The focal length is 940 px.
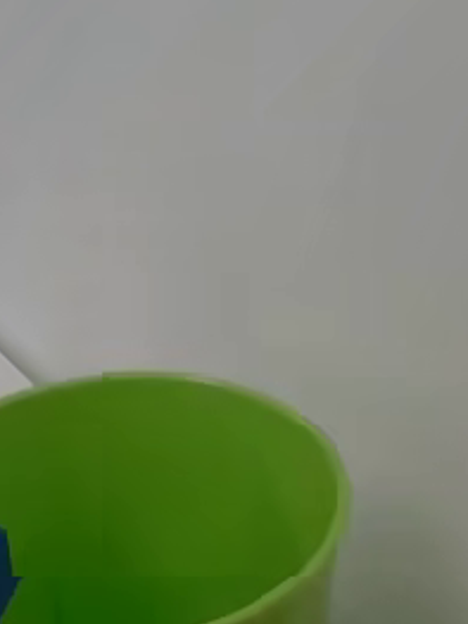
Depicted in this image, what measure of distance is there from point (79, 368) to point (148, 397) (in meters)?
0.372

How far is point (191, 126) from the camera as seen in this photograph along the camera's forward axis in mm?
566

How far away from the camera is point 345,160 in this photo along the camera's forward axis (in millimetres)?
460

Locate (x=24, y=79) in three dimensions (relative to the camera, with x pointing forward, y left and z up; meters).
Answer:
(0.739, 0.159, 0.180)

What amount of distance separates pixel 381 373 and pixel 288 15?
0.189 metres

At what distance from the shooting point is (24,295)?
84.7 centimetres

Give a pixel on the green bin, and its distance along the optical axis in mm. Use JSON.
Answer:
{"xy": [117, 556], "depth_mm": 453}

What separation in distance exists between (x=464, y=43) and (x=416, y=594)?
29.2 cm

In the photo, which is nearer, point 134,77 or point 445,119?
point 445,119

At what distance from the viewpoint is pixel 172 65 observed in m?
0.567

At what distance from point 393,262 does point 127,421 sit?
0.146 m

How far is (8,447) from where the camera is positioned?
0.408 m

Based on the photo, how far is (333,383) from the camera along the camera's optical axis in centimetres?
51.4

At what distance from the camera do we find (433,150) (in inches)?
16.21

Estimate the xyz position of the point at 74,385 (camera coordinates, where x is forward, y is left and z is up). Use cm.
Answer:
(41.9, 6.8, -3.1)

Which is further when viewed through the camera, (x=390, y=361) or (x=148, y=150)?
(x=148, y=150)

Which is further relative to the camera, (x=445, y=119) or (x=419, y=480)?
(x=419, y=480)

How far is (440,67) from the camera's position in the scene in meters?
0.396
